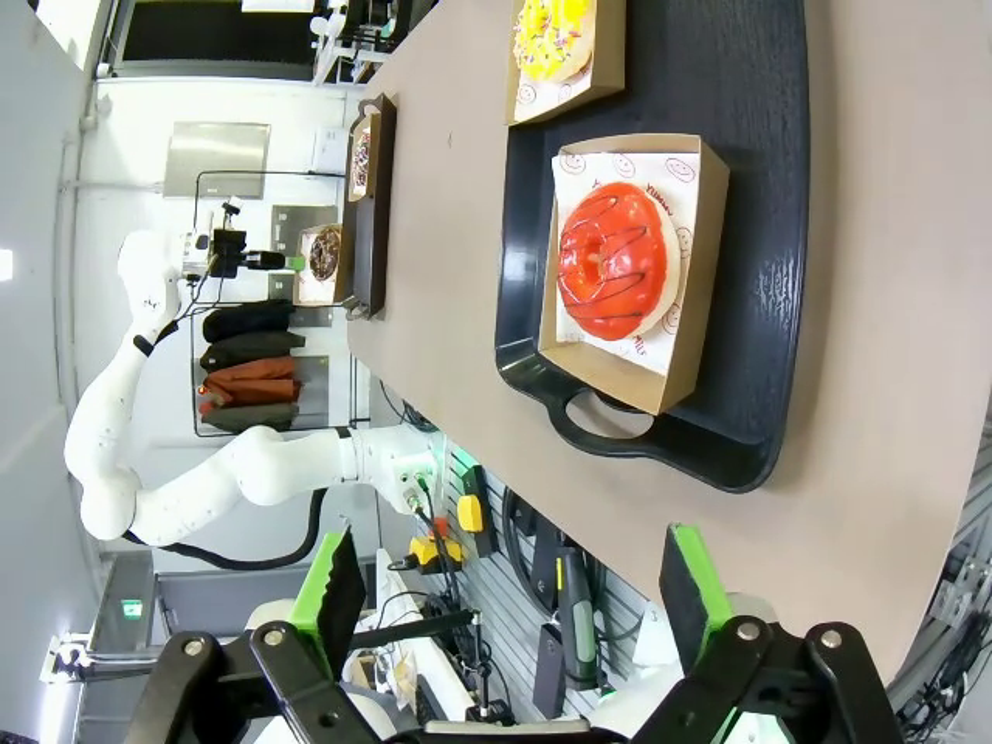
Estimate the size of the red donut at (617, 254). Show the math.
True size ≈ 9.1 cm
Edges: (619, 183), (619, 338)
Size in the image = 338 - 183 = 155 px
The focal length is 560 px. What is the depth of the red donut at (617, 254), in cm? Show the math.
Depth = focal length · true size / size in the image = 560 · 9.1 / 155 = 32.9 cm
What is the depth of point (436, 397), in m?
0.702
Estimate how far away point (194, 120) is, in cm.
376.5
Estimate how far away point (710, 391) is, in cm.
29.6
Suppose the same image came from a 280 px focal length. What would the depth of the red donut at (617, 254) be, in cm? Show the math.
Depth = focal length · true size / size in the image = 280 · 9.1 / 155 = 16.4 cm
